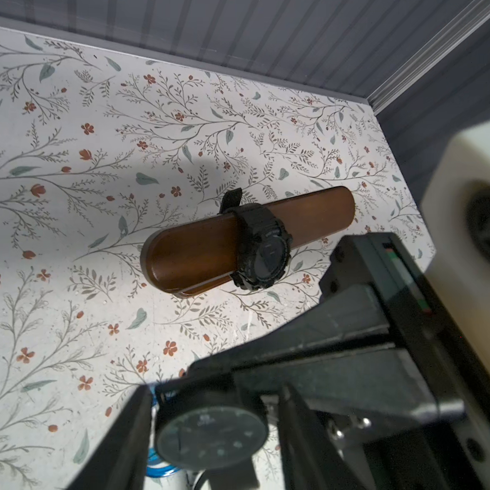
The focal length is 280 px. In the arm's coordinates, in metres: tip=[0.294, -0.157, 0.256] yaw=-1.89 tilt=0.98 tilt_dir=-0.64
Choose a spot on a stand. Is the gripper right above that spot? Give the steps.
Stand: pixel (200, 254)
Spot straight below the gripper: (210, 398)
Gap right in the image ≈ 0.030 m (measured in the arm's xy plane; from this camera angle, the point appears left of the landing spot)
Gap up in the image ≈ 0.084 m
Image right, in the arm's axes = (cos(yaw), sin(yaw)) = (cos(-1.89), sin(-1.89)) = (-0.314, -0.949)
Image up, in the arm's axes = (-sin(yaw), cos(yaw)) = (0.949, -0.314)
Move = gap right * image right + gap up * image up = 0.030 * (-0.314, -0.949) + 0.084 * (0.949, -0.314) = (0.070, -0.055) m
Goal = tip + move = (0.294, -0.157) + (0.070, -0.055) = (0.364, -0.212) m
Length of the move = sqrt(0.070^2 + (-0.055)^2) = 0.089 m
Lined up (within 0.02 m)? 0.089 >= 0.02, so no
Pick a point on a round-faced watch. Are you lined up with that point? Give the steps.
Round-faced watch: pixel (210, 436)
Spot straight below the gripper: (210, 398)
Gap right in the image ≈ -0.001 m
Gap up in the image ≈ -0.011 m
Image right, in the arm's axes = (cos(yaw), sin(yaw)) = (cos(-1.89), sin(-1.89)) = (-0.314, -0.949)
Image up, in the arm's axes = (-sin(yaw), cos(yaw)) = (0.949, -0.314)
Move = gap right * image right + gap up * image up = -0.001 * (-0.314, -0.949) + (-0.011) * (0.949, -0.314) = (-0.010, 0.004) m
Goal = tip + move = (0.294, -0.157) + (-0.010, 0.004) = (0.284, -0.153) m
Length of the move = sqrt((-0.010)^2 + 0.004^2) = 0.011 m
Lined up (within 0.02 m)? 0.011 < 0.02, so yes
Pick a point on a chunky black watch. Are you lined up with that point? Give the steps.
Chunky black watch: pixel (264, 254)
Spot straight below the gripper: (210, 398)
Gap right in the image ≈ 0.080 m
Gap up in the image ≈ 0.089 m
Image right, in the arm's axes = (cos(yaw), sin(yaw)) = (cos(-1.89), sin(-1.89)) = (-0.314, -0.949)
Image up, in the arm's axes = (-sin(yaw), cos(yaw)) = (0.949, -0.314)
Move = gap right * image right + gap up * image up = 0.080 * (-0.314, -0.949) + 0.089 * (0.949, -0.314) = (0.059, -0.104) m
Goal = tip + move = (0.294, -0.157) + (0.059, -0.104) = (0.353, -0.261) m
Length of the move = sqrt(0.059^2 + (-0.104)^2) = 0.120 m
Lined up (within 0.02 m)? 0.120 >= 0.02, so no
